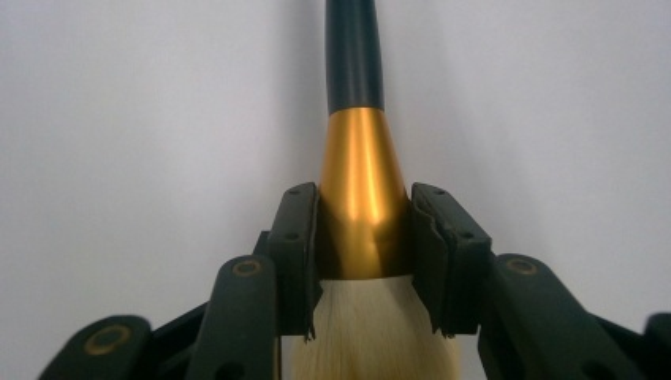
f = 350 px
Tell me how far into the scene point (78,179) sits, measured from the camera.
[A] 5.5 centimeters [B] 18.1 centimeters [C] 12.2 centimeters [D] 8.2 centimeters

[C]

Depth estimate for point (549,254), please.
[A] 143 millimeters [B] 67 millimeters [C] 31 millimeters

[A]

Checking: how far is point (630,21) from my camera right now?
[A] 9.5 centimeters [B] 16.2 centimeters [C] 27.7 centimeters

[B]

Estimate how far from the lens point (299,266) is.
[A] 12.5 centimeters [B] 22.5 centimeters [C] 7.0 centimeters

[C]

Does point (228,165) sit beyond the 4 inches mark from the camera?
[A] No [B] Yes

[B]

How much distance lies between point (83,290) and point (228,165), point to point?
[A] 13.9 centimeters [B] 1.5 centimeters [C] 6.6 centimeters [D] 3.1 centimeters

[C]

